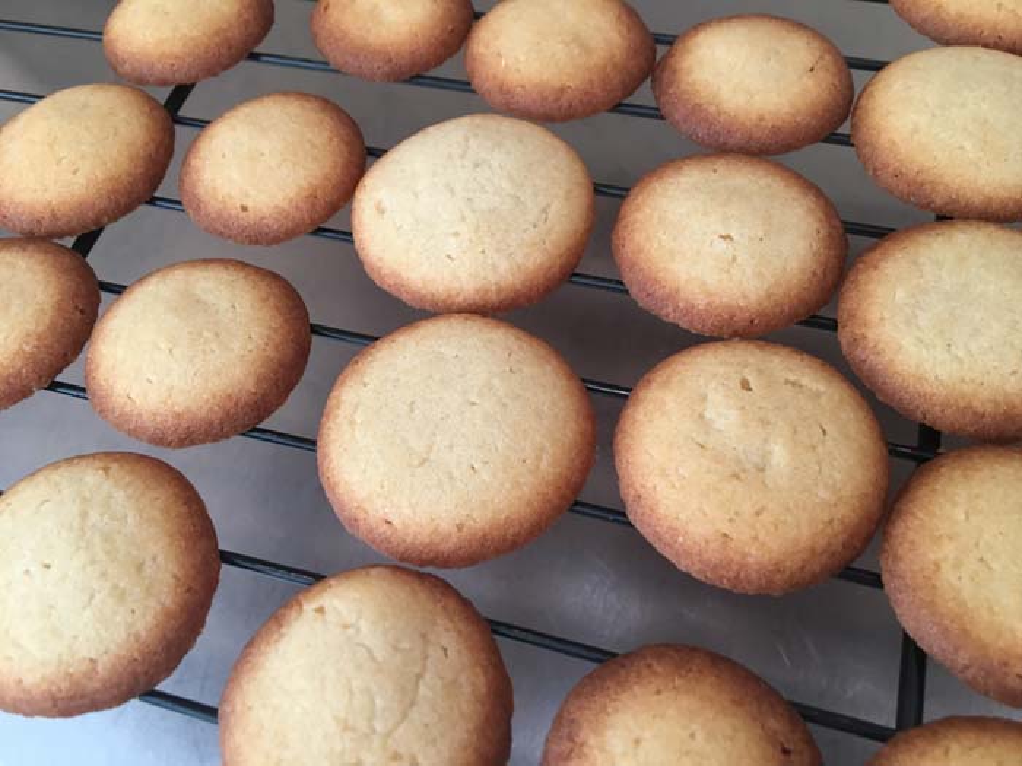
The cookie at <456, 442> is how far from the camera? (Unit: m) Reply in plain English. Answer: The camera sees the cookie at <456, 442> at a depth of 0.264 m.
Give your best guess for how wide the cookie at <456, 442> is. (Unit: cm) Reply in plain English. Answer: The real-world width of the cookie at <456, 442> is close to 5.4 cm.
